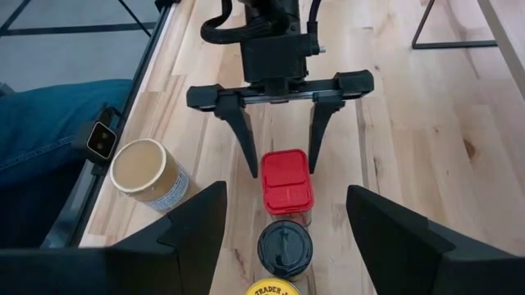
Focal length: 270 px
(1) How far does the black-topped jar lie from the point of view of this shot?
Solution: Around 21.1cm.
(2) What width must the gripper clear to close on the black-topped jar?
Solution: Around 4.4cm.
